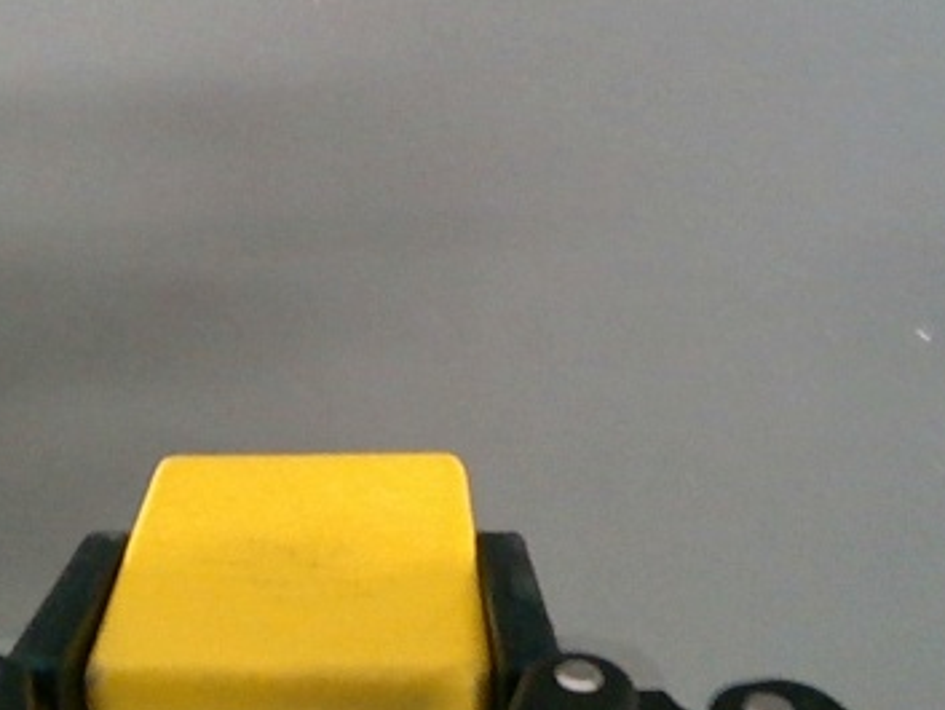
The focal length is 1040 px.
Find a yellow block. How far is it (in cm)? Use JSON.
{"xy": [285, 679], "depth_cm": 11.9}
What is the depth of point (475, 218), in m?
0.471
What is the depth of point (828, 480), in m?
0.493
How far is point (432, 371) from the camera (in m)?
0.502
